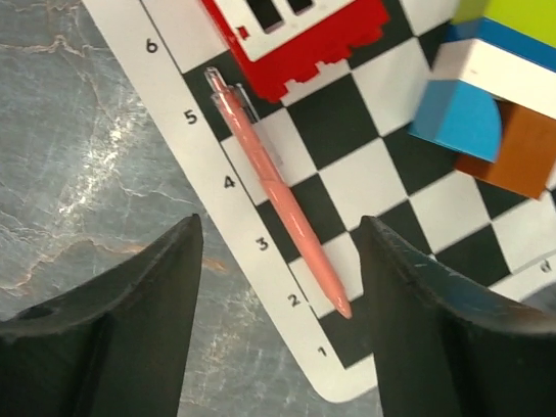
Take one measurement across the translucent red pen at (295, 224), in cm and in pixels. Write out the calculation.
True size ~ 14.6 cm
Opposite edges: (211, 67), (345, 317)
Apparent size = sqrt((345 - 211)**2 + (317 - 67)**2) = 284 px
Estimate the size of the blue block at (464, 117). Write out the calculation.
True size ~ 3.9 cm
Opposite edges: (421, 102), (501, 131)
Apparent size = sqrt((501 - 421)**2 + (131 - 102)**2) = 85 px
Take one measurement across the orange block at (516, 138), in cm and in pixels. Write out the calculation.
True size ~ 3.8 cm
Opposite edges: (496, 185), (529, 109)
Apparent size = sqrt((529 - 496)**2 + (185 - 109)**2) = 83 px
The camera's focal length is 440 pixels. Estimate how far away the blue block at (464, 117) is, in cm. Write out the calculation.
Distance from the camera = focal length * true size / apparent size = 440 * 3.9 / 85 = 20.2 cm
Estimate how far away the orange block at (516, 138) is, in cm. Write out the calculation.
Distance from the camera = focal length * true size / apparent size = 440 * 3.8 / 83 = 20.1 cm
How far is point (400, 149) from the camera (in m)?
0.230
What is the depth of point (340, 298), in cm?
23.5
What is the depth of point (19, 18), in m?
0.195
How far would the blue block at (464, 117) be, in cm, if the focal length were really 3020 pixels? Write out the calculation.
Distance from the camera = focal length * true size / apparent size = 3020 * 3.9 / 85 = 138.6 cm
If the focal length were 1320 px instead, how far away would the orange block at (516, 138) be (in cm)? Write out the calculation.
Distance from the camera = focal length * true size / apparent size = 1320 * 3.8 / 83 = 60.4 cm
